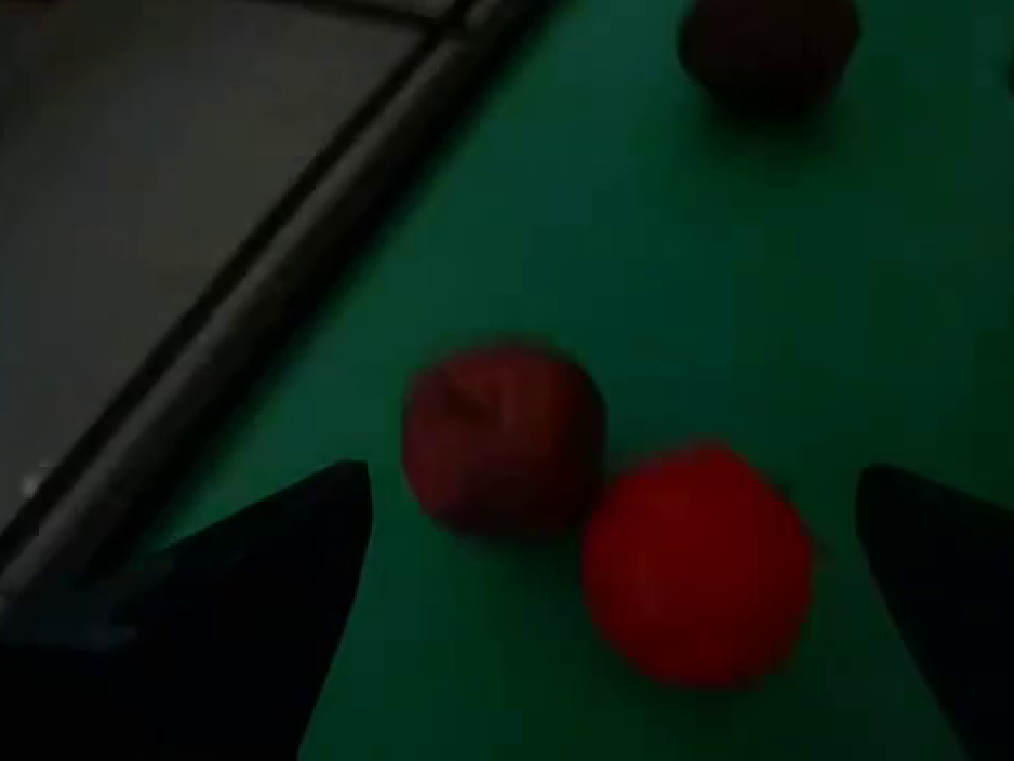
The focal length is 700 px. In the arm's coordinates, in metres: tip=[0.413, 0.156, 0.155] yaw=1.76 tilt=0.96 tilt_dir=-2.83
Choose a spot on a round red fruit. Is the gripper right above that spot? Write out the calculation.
Round red fruit: at (699, 565)
Where the gripper would land: (663, 647)
Offset right in the image ≈ 0.012 m
Offset up in the image ≈ 0.017 m
Image right, in the arm's axes = (cos(yaw), sin(yaw)) = (cos(1.76), sin(1.76)) = (-0.188, 0.982)
Image up, in the arm's axes = (-sin(yaw), cos(yaw)) = (-0.982, -0.188)
Move = offset right * image right + offset up * image up = 0.012 * (-0.188, 0.982) + 0.017 * (-0.982, -0.188) = (-0.019, 0.009) m
Goal = tip + move = (0.413, 0.156) + (-0.019, 0.009) = (0.394, 0.165) m
Length of the move = sqrt((-0.019)^2 + 0.009^2) = 0.021 m
Lined up (within 0.02 m)? 0.021 >= 0.02, so no
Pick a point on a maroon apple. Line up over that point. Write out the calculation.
Maroon apple: at (504, 435)
Where the gripper would land: (663, 647)
Offset right in the image ≈ -0.039 m
Offset up in the image ≈ 0.053 m
Image right, in the arm's axes = (cos(yaw), sin(yaw)) = (cos(1.76), sin(1.76)) = (-0.188, 0.982)
Image up, in the arm's axes = (-sin(yaw), cos(yaw)) = (-0.982, -0.188)
Move = offset right * image right + offset up * image up = -0.039 * (-0.188, 0.982) + 0.053 * (-0.982, -0.188) = (-0.045, -0.048) m
Goal = tip + move = (0.413, 0.156) + (-0.045, -0.048) = (0.368, 0.108) m
Length of the move = sqrt((-0.045)^2 + (-0.048)^2) = 0.066 m
Lined up already (within 0.02 m)? 0.066 >= 0.02, so no
